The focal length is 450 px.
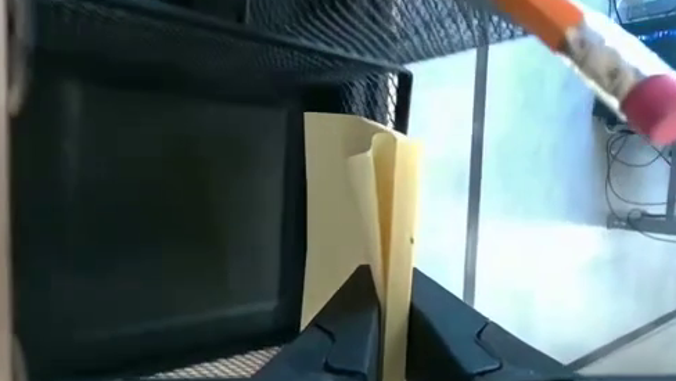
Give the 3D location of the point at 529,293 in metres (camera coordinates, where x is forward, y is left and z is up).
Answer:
(1.993, -0.869, -0.464)

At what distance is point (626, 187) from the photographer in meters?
2.554

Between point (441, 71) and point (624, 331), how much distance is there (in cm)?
217.5

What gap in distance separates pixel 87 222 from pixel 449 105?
1.518m

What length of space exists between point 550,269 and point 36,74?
2.290m

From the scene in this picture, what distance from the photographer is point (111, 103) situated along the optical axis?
0.140m

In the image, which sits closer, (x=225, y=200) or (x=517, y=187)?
(x=225, y=200)

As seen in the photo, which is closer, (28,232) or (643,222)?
(28,232)

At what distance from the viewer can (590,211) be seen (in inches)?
91.15

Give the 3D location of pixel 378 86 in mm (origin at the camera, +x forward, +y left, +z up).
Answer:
(205, -19, 47)

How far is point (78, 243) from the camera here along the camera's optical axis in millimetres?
137

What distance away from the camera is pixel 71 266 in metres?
0.136

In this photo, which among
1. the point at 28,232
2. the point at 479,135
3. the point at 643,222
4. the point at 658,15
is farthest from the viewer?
the point at 643,222

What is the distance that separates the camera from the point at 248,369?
175 millimetres

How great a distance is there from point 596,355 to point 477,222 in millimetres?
1325

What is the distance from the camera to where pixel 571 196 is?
2172 mm

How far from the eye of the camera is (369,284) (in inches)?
3.56

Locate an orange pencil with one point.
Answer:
[547, 7]
